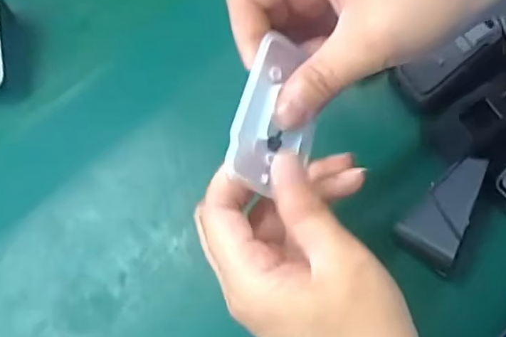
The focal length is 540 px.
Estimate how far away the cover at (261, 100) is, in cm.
24.1
